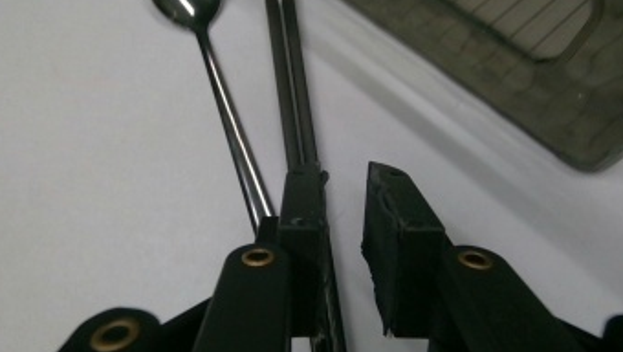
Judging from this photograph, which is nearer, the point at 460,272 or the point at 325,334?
the point at 460,272

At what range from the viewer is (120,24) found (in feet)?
0.616

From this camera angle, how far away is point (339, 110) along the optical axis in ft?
0.527

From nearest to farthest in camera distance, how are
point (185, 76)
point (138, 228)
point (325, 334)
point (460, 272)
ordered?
point (460, 272), point (325, 334), point (138, 228), point (185, 76)

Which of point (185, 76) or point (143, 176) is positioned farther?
point (185, 76)

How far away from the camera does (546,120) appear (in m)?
0.139

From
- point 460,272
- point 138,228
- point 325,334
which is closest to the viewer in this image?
point 460,272

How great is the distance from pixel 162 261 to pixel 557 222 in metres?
0.134

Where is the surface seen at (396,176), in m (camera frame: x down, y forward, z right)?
(0.000, 0.093, 0.020)

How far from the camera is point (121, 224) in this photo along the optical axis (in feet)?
0.471

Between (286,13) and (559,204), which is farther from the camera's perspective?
(286,13)

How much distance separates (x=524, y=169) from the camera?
5.67 inches

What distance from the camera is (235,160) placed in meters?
0.152

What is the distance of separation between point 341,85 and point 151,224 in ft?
0.304

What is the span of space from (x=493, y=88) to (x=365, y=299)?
91 millimetres

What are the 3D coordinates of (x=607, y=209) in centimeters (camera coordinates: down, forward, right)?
(1.1, 13.5, 9.9)

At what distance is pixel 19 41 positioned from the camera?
188mm

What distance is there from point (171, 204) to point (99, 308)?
4.1 centimetres

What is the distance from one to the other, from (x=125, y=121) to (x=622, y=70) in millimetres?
172

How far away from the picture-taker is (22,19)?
0.194 m

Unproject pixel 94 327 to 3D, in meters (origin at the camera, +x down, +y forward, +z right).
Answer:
(0.022, 0.058, -0.032)

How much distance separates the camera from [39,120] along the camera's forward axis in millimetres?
167
